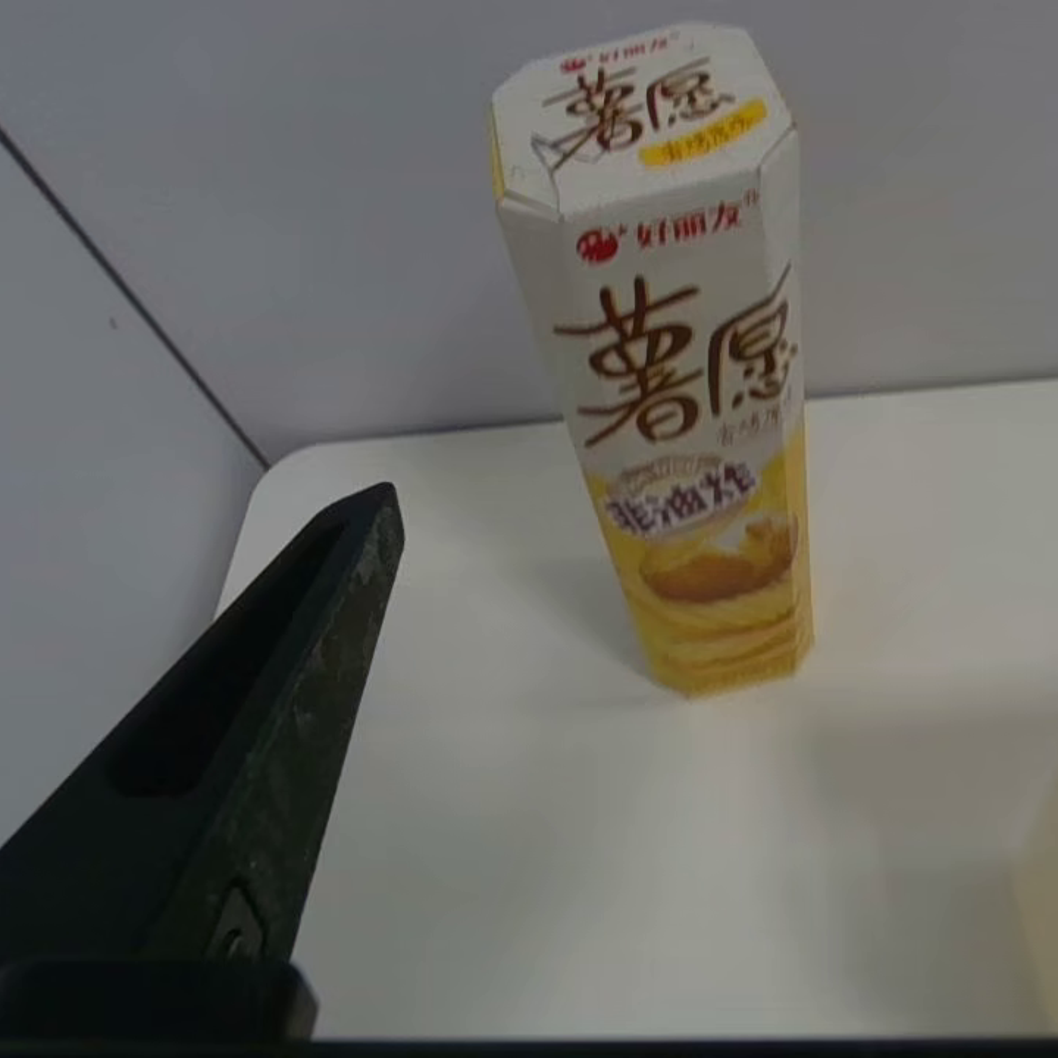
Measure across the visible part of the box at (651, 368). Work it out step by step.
Real size ≈ 5.6 cm
Edges: (556, 391), (800, 333)
Apparent size = √((800 − 556)² + (391 − 333)²) = 251 px
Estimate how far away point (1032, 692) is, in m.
0.34
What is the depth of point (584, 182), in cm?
17.6
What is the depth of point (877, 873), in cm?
31.1
